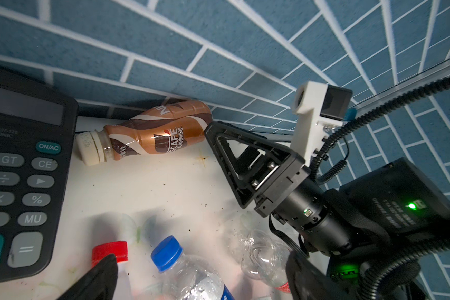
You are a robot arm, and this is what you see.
Operator: Would cropping away the right half of the photo leave the calculator in it?
Robot: Yes.
Operator: In a mirror-image copy of this photo, is the calculator to the right or left of the brown bottle at (x=169, y=127)?
Robot: Right.
